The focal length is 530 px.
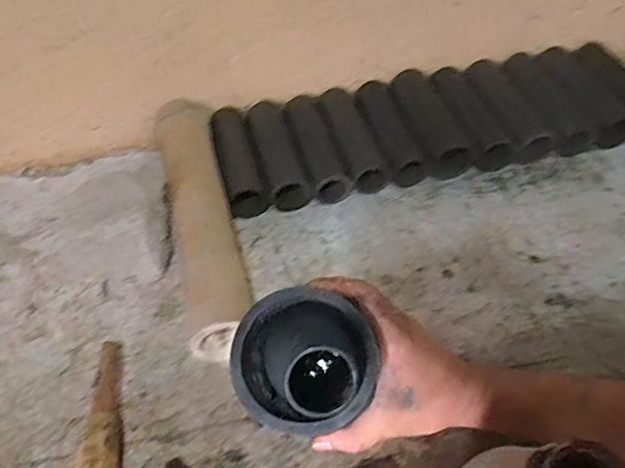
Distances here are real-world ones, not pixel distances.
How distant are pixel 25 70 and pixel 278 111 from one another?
0.34m

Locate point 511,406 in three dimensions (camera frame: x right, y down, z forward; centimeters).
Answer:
(14.6, 12.6, 38.9)

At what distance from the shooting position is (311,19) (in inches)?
28.03

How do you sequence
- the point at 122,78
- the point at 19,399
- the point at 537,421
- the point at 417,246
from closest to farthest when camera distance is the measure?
the point at 537,421 < the point at 19,399 < the point at 417,246 < the point at 122,78

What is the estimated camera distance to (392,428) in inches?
14.96

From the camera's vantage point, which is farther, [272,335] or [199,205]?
[199,205]

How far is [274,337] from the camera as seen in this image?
15.47 inches

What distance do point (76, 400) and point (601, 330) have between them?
54.3 centimetres

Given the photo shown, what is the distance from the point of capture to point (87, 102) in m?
0.73

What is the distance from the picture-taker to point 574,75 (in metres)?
0.75

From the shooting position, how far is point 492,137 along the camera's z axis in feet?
2.25

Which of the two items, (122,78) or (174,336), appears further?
(122,78)

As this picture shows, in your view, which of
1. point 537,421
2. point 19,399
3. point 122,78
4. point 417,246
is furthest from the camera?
point 122,78

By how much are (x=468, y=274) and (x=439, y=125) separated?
21.2 centimetres

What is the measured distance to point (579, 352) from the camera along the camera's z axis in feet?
1.75

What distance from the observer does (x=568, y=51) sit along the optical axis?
2.619ft

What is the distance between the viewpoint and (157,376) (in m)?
0.55

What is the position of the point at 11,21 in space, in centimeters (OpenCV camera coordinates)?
(-37.5, -26.5, 65.7)

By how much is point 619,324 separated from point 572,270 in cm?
7.5

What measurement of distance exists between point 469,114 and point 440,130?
0.05 m

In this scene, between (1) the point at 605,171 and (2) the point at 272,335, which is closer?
(2) the point at 272,335

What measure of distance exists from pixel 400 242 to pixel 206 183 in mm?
246

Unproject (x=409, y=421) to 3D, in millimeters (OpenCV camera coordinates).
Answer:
(70, 136, 382)
